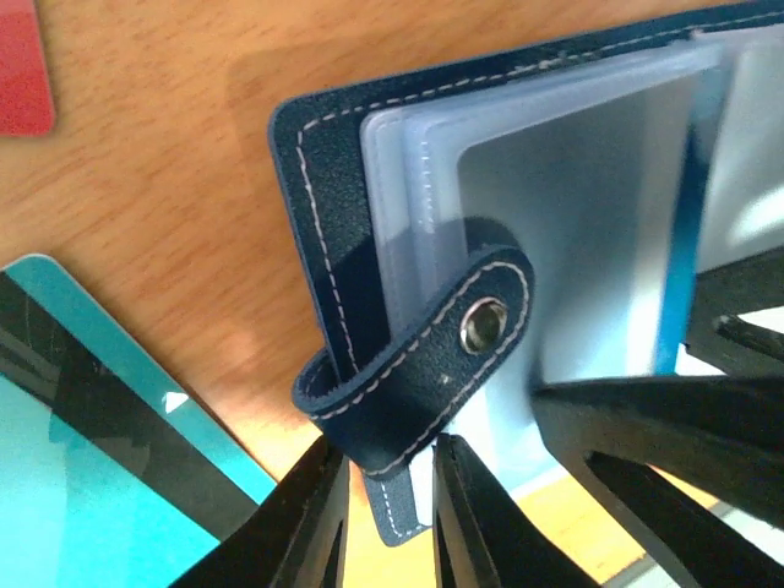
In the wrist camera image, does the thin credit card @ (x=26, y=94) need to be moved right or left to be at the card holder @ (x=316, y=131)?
right

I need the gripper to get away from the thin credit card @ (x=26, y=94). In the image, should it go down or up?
down

